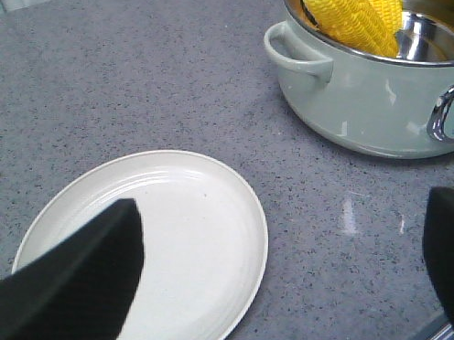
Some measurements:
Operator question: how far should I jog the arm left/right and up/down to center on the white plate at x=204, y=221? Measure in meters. Left: 0.067 meters / down: 0.169 meters
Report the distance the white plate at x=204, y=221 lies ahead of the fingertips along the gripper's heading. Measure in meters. Roughly 0.234 meters
